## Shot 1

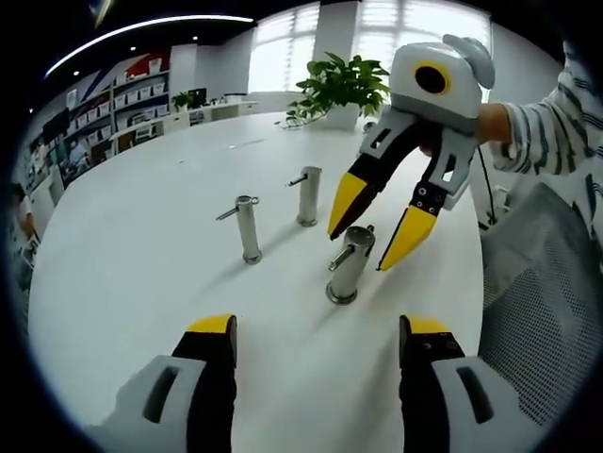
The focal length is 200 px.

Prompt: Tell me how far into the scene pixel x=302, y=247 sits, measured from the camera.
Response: ~20.2 cm

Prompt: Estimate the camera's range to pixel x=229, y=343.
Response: ~8.0 cm

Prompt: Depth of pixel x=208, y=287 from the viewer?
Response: ~15.0 cm

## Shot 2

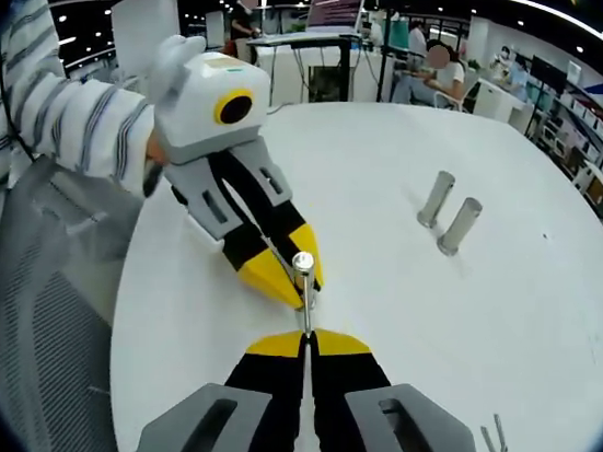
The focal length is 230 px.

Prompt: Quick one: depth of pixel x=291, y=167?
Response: ~30.8 cm

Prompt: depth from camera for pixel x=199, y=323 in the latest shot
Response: ~16.6 cm

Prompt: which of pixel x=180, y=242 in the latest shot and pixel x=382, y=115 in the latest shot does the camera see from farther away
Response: pixel x=382, y=115 in the latest shot

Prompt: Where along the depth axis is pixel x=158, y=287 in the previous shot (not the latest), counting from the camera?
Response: ~13.8 cm

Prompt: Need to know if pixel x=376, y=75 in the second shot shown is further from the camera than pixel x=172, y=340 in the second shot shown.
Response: yes

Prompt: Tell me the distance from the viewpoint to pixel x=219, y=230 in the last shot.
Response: ~13.9 cm

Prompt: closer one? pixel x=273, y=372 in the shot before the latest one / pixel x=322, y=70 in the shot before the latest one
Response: pixel x=273, y=372 in the shot before the latest one

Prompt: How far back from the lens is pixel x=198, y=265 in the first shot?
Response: ~16.7 cm

